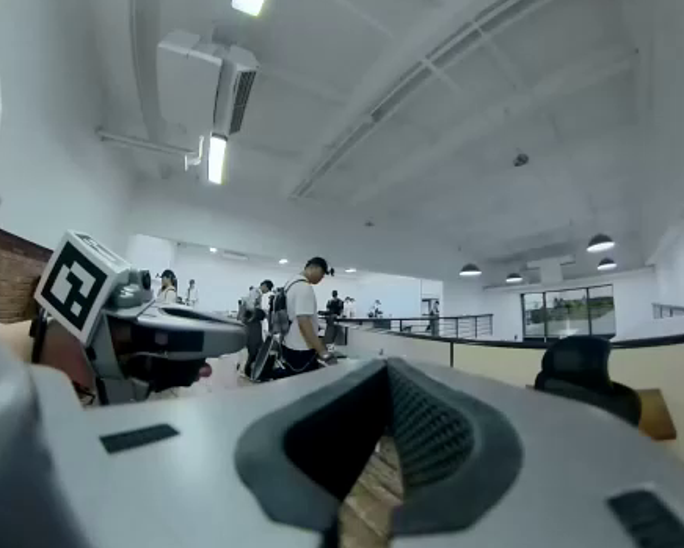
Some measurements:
1. How far is point (x=375, y=247) from the chair seen at (x=584, y=376) in m? Digits only.
5.01
2. Point (x=300, y=102) to point (x=341, y=217), how far in m? Digits only.
2.99
3. I want to know how far point (x=554, y=211) is from the camera. Answer in m. Digits only.
3.81
4. Give the depth of point (x=375, y=247) relative to the camera. Answer in m. Digits only.
5.45
5. At what distance from the camera does the chair seen at (x=584, y=376) appear in m? Digits only.
0.53
6. Find the real distance, not the image one, between point (x=548, y=137) and point (x=531, y=184). Answer in m. Digits only.
1.29
